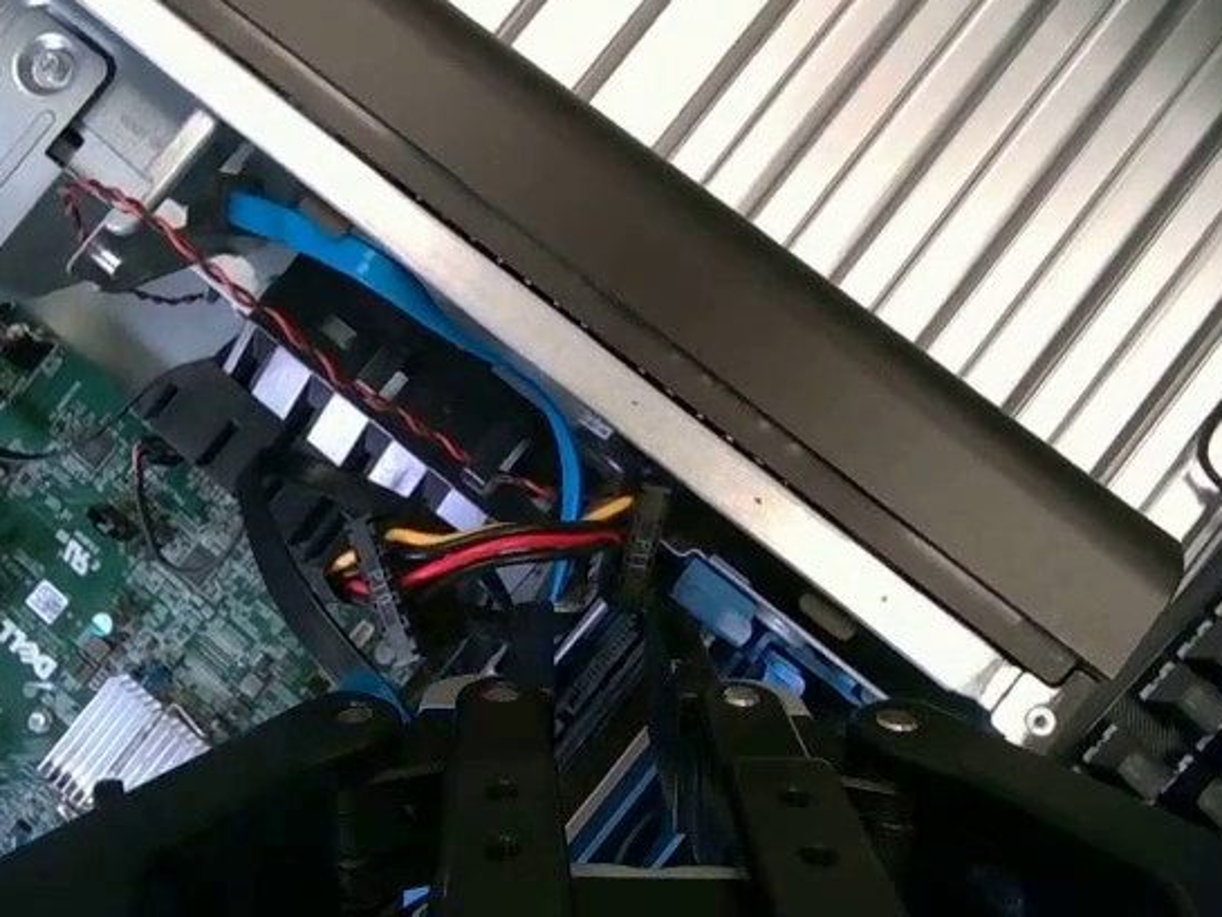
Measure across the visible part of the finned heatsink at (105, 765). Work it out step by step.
Real size ~ 4.8 cm
Opposite edges: (69, 802), (167, 704)
Size in the image = sqrt((167 - 69)**2 + (802 - 704)**2) = 139 px
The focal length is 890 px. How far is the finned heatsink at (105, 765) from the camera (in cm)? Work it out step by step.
Depth = focal length * real size / size in the image = 890 * 4.8 / 139 = 30.7 cm
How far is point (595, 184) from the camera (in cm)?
16.8
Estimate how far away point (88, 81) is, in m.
0.253
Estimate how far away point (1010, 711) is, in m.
0.154
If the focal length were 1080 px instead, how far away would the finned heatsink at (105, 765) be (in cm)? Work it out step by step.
Depth = focal length * real size / size in the image = 1080 * 4.8 / 139 = 37.3 cm
